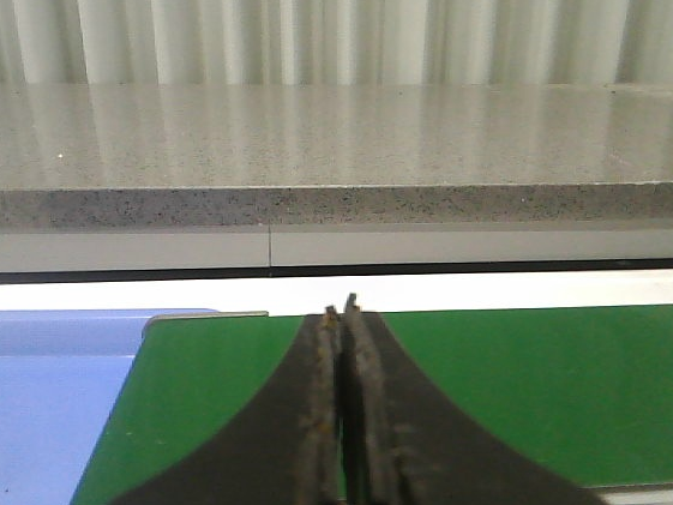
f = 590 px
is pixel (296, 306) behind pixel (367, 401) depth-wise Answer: Yes
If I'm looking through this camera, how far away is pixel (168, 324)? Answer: 0.346 metres
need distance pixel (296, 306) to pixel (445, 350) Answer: 0.203 metres
